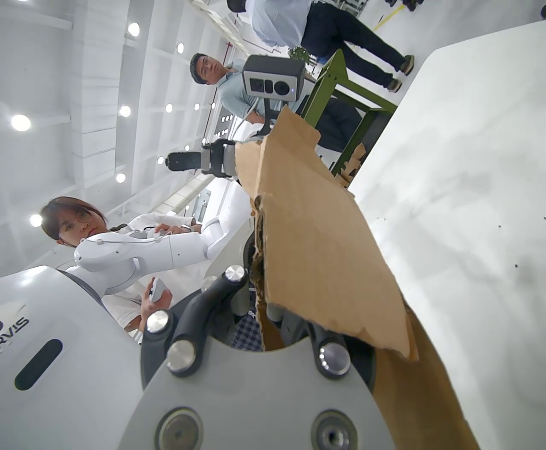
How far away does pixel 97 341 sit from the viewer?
0.990 ft

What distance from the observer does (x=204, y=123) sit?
643.8cm

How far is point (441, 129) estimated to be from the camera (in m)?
0.316

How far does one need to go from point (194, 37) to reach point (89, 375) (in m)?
6.424

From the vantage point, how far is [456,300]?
0.693 ft

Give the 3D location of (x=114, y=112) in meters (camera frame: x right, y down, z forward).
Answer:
(-2.948, -1.935, 3.773)

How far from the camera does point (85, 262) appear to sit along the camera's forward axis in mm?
412

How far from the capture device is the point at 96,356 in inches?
11.36

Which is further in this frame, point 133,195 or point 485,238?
point 133,195

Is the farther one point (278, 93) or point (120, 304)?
point (120, 304)

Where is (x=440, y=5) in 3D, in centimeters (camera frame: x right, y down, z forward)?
(134.9, -160.2, 134.8)

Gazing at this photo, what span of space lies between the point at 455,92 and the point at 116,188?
5473 millimetres

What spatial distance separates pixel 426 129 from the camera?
1.146ft

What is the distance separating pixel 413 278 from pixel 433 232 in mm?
72

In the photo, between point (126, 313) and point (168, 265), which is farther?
point (126, 313)

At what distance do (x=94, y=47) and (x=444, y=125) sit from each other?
4.782 meters

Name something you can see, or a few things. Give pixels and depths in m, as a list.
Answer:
- cardboard panel (315, 243): 0.082 m

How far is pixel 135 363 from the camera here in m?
0.325
